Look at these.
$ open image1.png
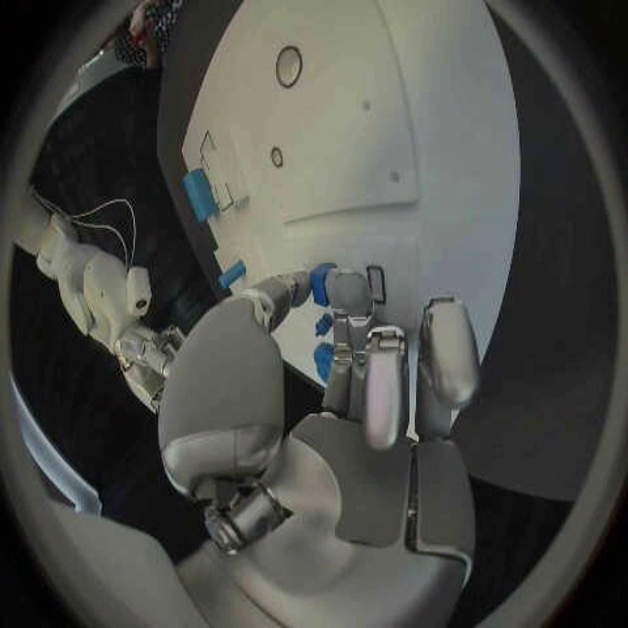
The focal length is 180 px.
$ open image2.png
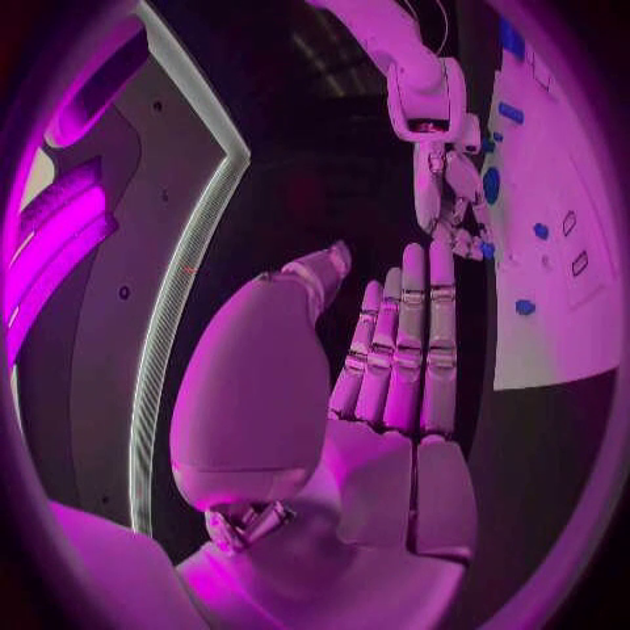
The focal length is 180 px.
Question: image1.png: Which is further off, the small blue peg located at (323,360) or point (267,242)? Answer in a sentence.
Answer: The more distant is the small blue peg located at (323,360).

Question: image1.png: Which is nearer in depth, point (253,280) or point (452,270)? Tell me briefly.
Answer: Point (452,270) sits closer.

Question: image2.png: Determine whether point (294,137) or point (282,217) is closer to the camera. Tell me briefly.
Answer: The nearer one is point (282,217).

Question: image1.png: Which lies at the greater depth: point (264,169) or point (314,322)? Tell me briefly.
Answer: Point (314,322) is more distant.

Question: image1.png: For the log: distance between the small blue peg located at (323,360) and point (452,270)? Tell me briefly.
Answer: They're about 16 centimetres apart.

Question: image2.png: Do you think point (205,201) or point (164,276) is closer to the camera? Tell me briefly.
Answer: I'd say point (164,276).

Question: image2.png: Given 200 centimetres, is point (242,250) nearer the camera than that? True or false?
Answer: True.

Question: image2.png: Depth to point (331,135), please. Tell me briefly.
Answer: 114 centimetres or so.

